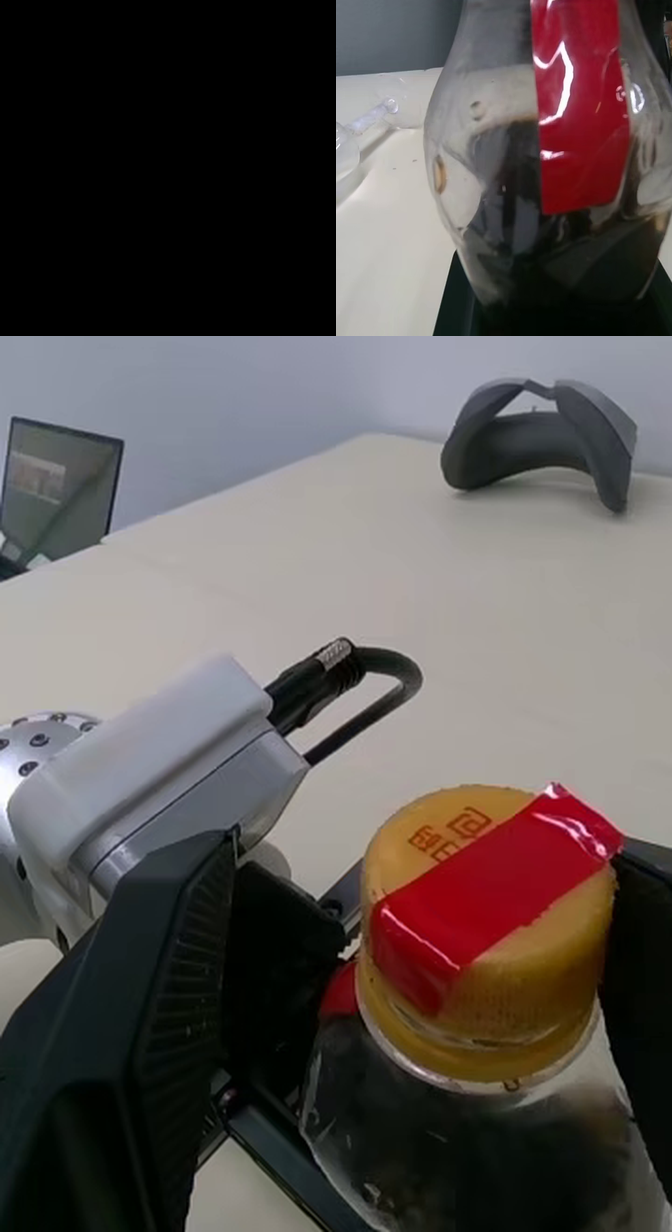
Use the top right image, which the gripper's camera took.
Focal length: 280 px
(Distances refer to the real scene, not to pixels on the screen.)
The distance separating the spot at (430, 247) and the spot at (604, 245) is roughly 12.9 centimetres.
The spot at (430, 247) sits 19.4 centimetres from the camera.
Along the camera's viewing axis, the spot at (607, 176) is 11.2 centimetres out.
Given the spot at (389, 167) and the spot at (401, 111), the farther one from the lens is the spot at (401, 111).
The distance from the camera to the spot at (358, 259) minus the distance to the spot at (604, 245) comes out to 8.7 centimetres.
From the viewpoint of this photo, the spot at (438, 230) is 20.6 centimetres away.
